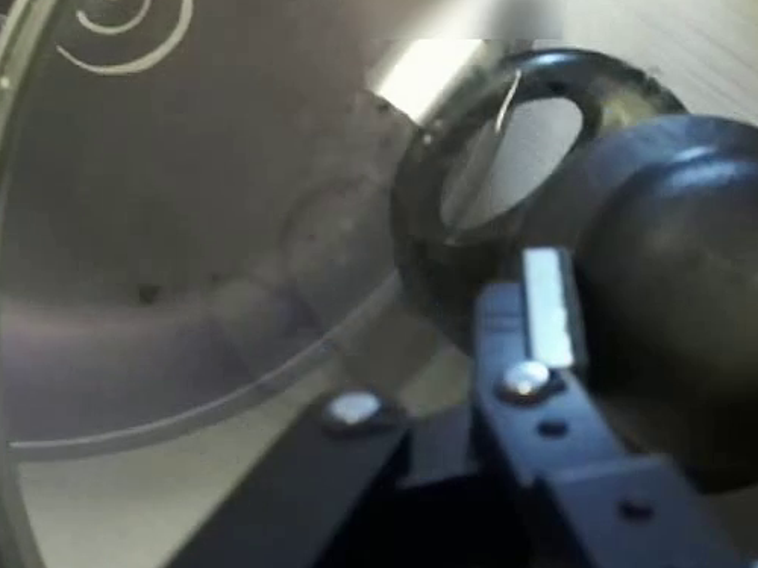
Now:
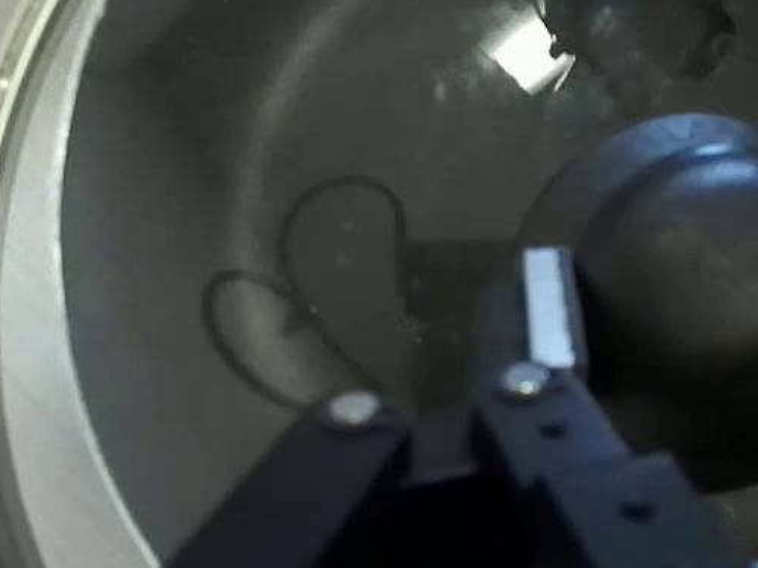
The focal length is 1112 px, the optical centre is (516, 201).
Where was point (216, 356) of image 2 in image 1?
out of view
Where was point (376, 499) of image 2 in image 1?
on the gripper
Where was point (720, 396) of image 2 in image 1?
moved
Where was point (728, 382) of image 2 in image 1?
moved
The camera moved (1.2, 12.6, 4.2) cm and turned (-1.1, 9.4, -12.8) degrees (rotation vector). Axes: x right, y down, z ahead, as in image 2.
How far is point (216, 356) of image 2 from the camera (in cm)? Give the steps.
Same point in image 1: out of view, so can't triangulate
Estimated depth: about 21.7 cm
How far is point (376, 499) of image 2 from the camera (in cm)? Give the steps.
Same point in image 1: it moves with the camera, so can't triangulate
Estimated depth: about 10.6 cm
